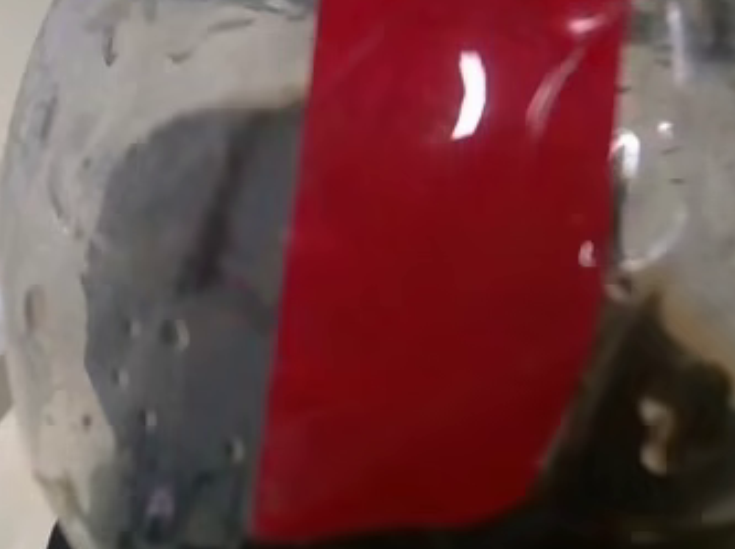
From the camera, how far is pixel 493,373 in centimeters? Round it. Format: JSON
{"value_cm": 8}
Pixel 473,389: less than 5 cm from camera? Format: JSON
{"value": false}
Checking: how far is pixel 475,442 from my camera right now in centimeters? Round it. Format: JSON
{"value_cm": 8}
